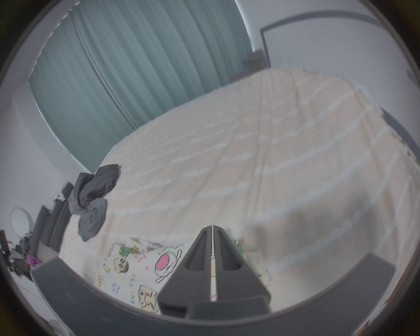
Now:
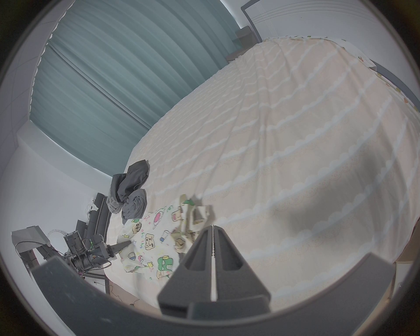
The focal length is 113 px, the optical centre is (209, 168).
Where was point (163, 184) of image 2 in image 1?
[126, 203]
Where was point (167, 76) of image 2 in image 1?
[168, 80]
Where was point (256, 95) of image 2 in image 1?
[255, 122]
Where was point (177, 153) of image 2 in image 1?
[151, 168]
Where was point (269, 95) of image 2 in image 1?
[272, 127]
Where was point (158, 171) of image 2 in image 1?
[126, 184]
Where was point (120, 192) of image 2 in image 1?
[82, 195]
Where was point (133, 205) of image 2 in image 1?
[90, 217]
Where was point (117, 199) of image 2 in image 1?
[78, 201]
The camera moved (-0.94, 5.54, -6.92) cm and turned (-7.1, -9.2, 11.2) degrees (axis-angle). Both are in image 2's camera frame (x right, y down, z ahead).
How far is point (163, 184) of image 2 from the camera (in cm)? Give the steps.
Match in image 1: (126, 203)
Lens distortion: too large to triangulate
Depth by eye ~ 43.3 cm
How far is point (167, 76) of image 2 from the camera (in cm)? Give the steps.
Match in image 1: (168, 80)
Lens distortion: too large to triangulate
Depth by eye ~ 106.6 cm
